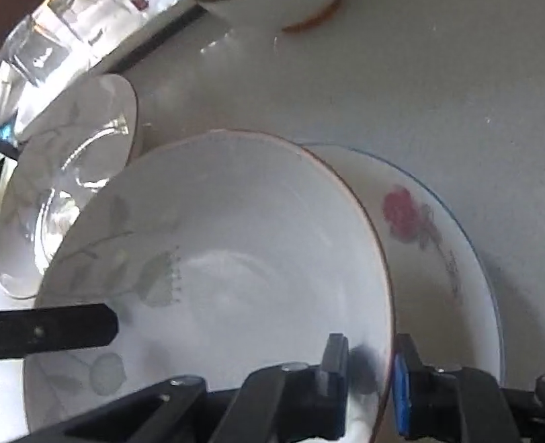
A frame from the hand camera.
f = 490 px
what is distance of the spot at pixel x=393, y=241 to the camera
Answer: 0.187 metres
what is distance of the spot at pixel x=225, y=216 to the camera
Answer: 0.196 metres
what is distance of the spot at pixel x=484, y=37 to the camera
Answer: 0.241 metres
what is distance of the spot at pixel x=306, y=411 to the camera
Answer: 0.091 metres
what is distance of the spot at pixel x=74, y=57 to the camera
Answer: 0.472 metres
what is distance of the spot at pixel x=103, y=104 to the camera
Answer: 0.387 metres
